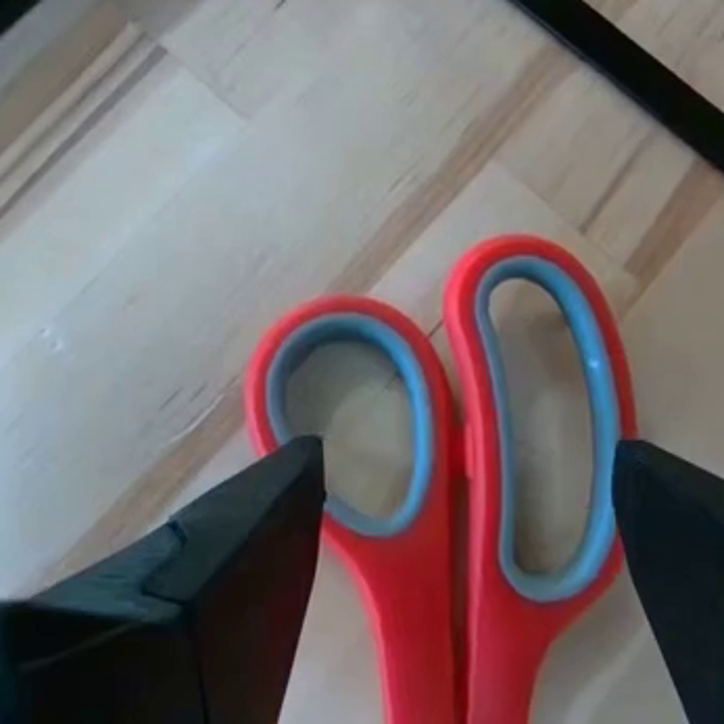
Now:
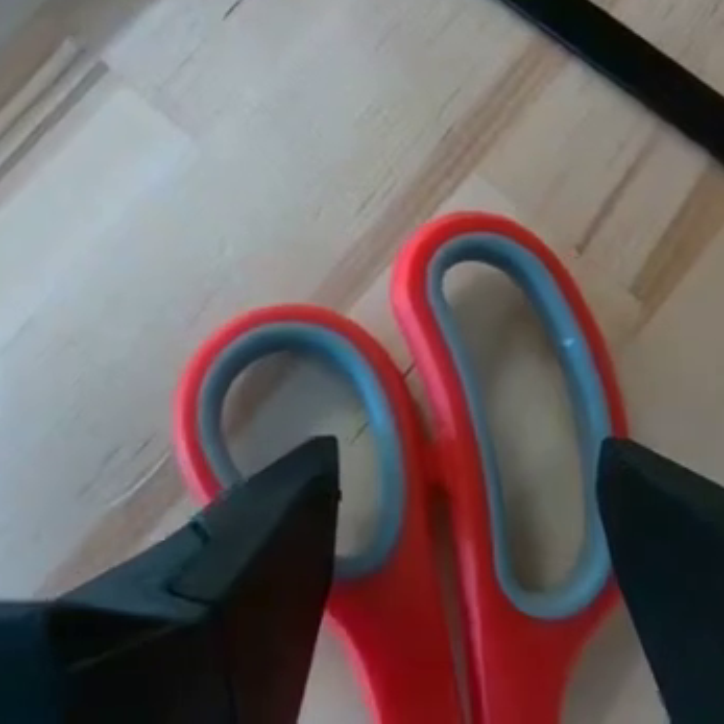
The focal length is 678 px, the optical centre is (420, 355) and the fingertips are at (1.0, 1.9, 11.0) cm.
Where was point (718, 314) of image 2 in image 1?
[701, 290]
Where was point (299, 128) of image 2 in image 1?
[340, 113]
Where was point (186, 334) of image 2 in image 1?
[237, 295]
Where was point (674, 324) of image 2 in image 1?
[664, 299]
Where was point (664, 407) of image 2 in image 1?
[660, 385]
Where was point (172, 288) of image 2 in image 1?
[224, 254]
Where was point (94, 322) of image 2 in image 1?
[154, 282]
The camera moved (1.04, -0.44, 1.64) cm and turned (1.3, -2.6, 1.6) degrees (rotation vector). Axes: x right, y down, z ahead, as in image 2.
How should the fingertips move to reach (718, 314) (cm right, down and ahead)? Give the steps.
Same point in image 1: (701, 290)
Lens distortion: small
Corrected for the turn = (701, 290) rotated by (-1.3, 2.6, -1.6) degrees = (735, 296)
Disparity in y = 296 - 314 = -18 px
Pixels from centre = 296 - 355 = -59 px
Depth = (focal length * move down - pixels from centre * move ahead) / disparity = (678 * (-0.44) - (-59) * 1.64) / (-18) = (-298.32 - (-96.76)) / (-18) = -201.56 / (-18) = 11.2 cm
Right of the camera = (x - centre x) * depth / focal length = (718 - 420) * 11.2 / 678 = 4.9 cm
Down from the camera = (y - centre y) * depth / focal length = (314 - 355) * 11.2 / 678 = -0.7 cm
Offset = (right, down, depth) - fingertips = (4.9, -0.7, 11.2) - (1.0, 1.9, 11.0) = (3.9, -2.6, 0.2) cm
Between the fingers? no
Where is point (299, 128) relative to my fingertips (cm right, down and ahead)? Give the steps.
Same point in image 1: (340, 113)
Lens distortion: small
Corrected for the turn = (340, 113) rotated by (-1.3, 2.6, -1.6) degrees = (365, 133)
Disparity in x = 365 - 299 = 66 px
Pixels from centre = 365 - 420 = -55 px
Depth = (focal length * move right - pixels from centre * move ahead) / disparity = (678 * 1.04 - (-55) * 1.64) / 66 = (705.12 - (-90.2)) / 66 = 795.32 / 66 = 12.1 cm
Right of the camera = (x - centre x) * depth / focal length = (299 - 420) * 12.1 / 678 = -2.2 cm
Down from the camera = (y - centre y) * depth / focal length = (128 - 355) * 12.1 / 678 = -4.1 cm
Offset = (right, down, depth) - fingertips = (-2.2, -4.1, 12.1) - (1.0, 1.9, 11.0) = (-3.2, -6.0, 1.1) cm
Between the fingers? no
